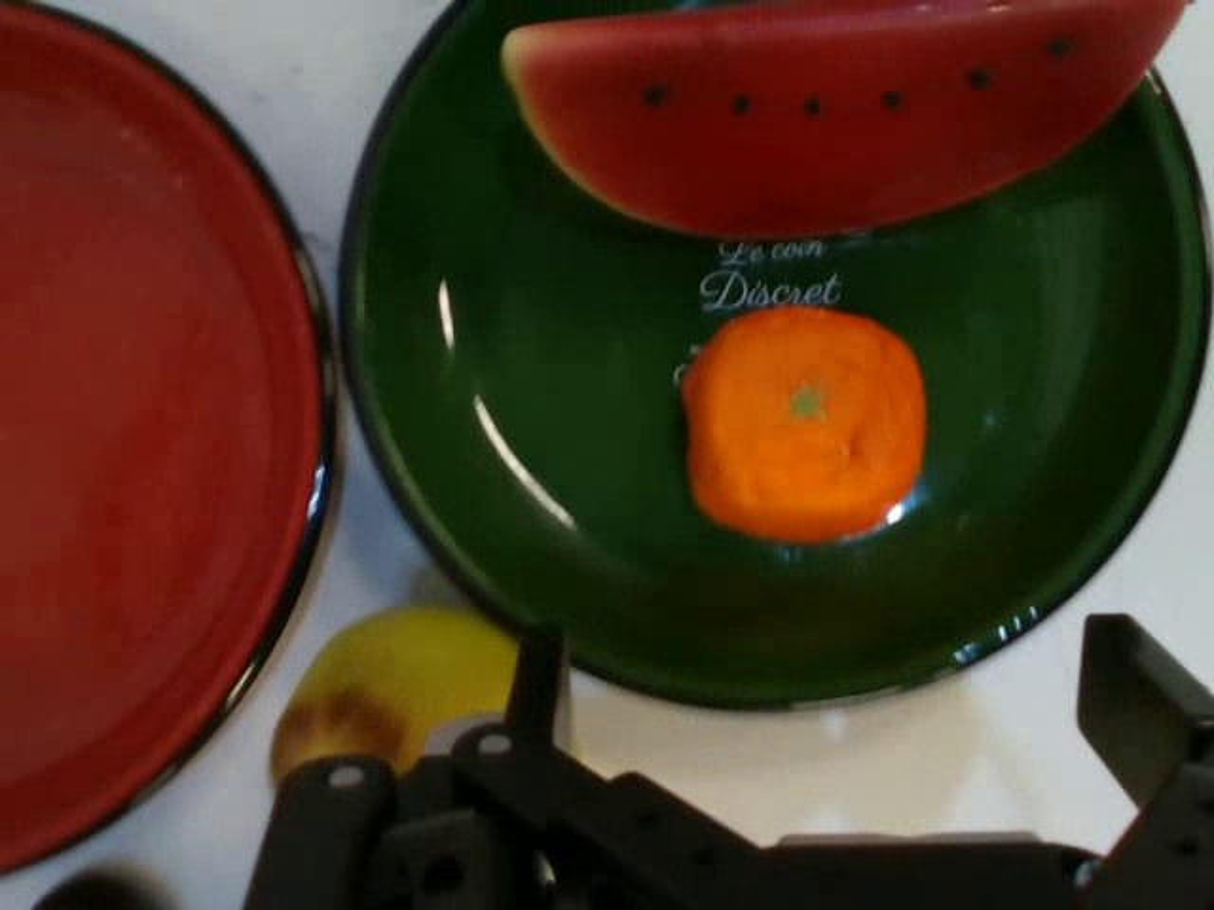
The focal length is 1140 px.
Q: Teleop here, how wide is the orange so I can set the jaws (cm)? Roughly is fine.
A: 6
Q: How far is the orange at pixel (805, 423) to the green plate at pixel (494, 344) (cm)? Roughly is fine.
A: 10
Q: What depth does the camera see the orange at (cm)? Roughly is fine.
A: 28
